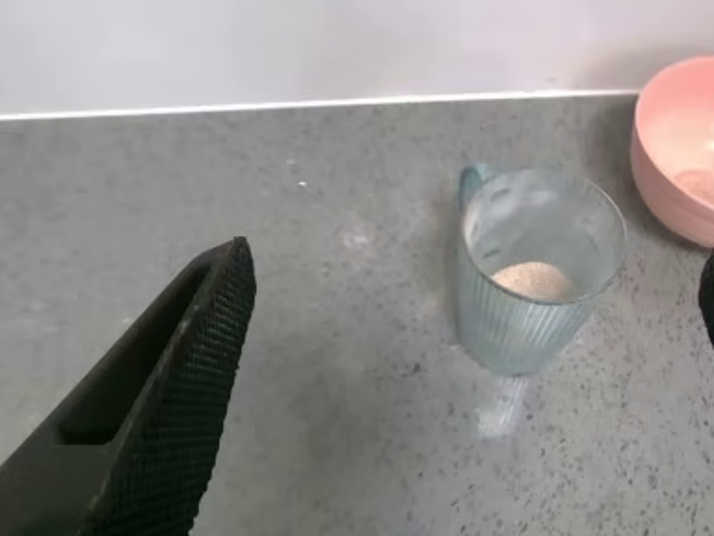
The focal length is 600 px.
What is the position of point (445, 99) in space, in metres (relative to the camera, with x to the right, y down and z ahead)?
(0.075, -0.140, 0.498)

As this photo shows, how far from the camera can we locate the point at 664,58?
1.518 ft

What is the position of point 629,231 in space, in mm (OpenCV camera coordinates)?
(197, -26, 414)

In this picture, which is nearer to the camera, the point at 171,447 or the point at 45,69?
the point at 171,447

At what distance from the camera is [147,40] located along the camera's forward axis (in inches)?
18.17

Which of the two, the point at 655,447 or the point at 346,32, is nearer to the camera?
the point at 655,447

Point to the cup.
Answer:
(534, 294)

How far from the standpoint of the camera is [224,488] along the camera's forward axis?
0.344m

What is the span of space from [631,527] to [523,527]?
6.0cm

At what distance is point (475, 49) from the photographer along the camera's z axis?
1.515 feet

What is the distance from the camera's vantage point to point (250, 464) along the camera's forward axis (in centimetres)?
35.0

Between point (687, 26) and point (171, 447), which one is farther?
point (687, 26)

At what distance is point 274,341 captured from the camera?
392 mm

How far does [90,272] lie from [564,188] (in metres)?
0.318

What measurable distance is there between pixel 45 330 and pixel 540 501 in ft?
1.073

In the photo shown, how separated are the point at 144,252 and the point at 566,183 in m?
0.289

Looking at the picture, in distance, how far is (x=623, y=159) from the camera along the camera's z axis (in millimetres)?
452

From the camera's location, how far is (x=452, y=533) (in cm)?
32.0
